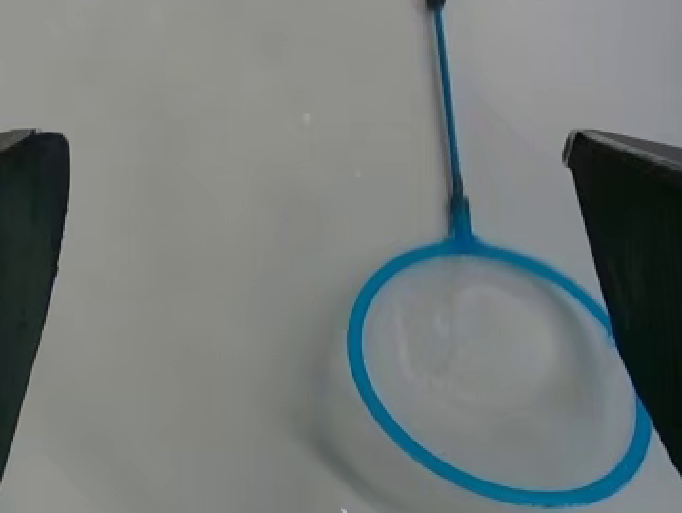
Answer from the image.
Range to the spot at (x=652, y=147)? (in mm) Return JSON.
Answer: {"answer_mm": 89}
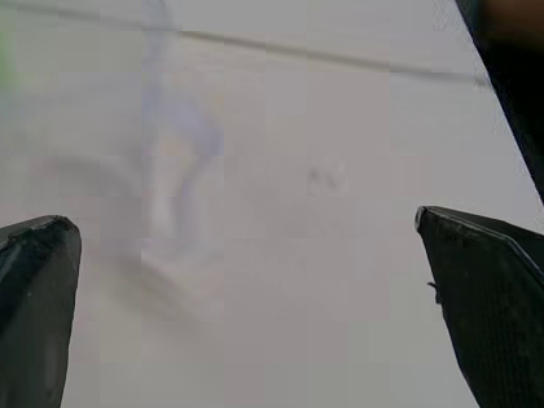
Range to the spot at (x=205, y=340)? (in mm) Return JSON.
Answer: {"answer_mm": 182}
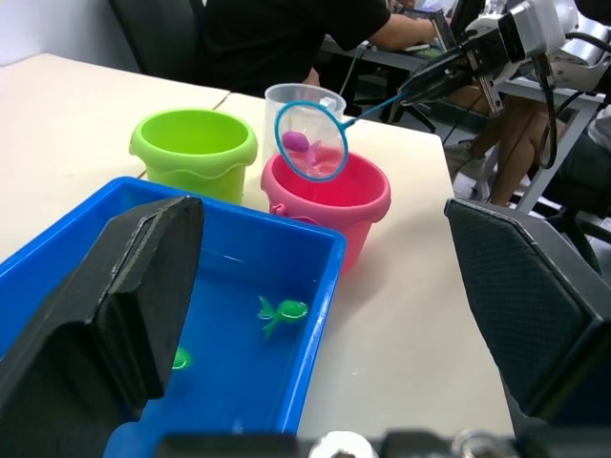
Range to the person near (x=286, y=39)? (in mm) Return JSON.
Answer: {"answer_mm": 949}
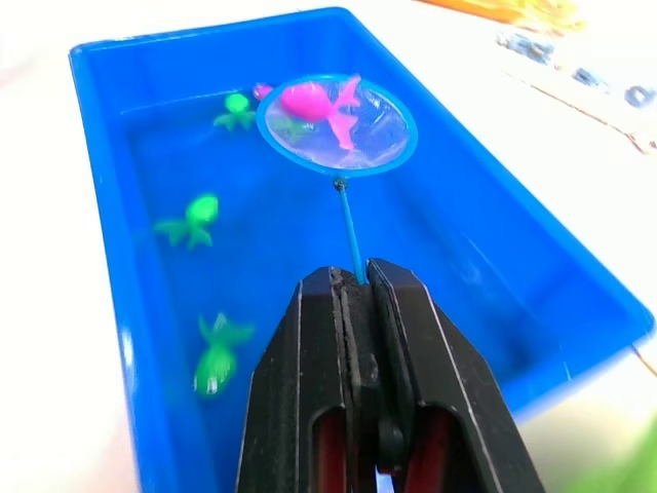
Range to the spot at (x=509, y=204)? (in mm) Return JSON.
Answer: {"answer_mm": 202}
